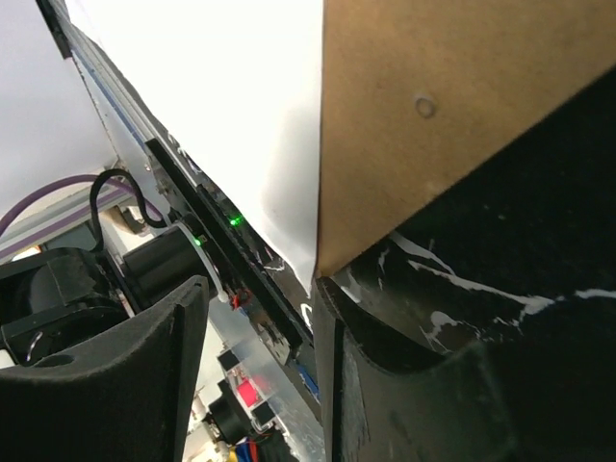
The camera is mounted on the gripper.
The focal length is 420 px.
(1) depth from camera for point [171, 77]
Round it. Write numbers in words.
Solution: seven inches
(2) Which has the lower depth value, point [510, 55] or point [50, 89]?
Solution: point [510, 55]
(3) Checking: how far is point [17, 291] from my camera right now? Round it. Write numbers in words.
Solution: nine inches
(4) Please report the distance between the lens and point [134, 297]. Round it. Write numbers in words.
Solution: eleven inches
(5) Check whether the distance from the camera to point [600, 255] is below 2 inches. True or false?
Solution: false
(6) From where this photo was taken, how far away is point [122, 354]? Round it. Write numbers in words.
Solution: three inches
